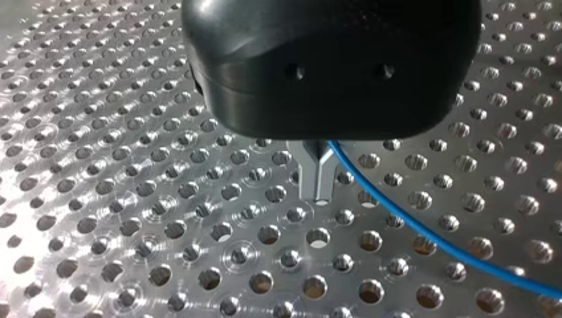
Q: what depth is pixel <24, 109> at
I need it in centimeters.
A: About 23.1 cm.
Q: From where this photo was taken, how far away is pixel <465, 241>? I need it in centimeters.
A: Around 15.4 cm.
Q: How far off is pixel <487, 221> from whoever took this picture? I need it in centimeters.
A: Roughly 15.8 cm.
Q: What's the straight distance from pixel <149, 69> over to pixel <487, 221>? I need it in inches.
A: Approximately 7.7 in.
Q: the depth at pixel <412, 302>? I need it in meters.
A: 0.142 m from the camera.
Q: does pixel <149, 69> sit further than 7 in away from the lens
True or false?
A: true
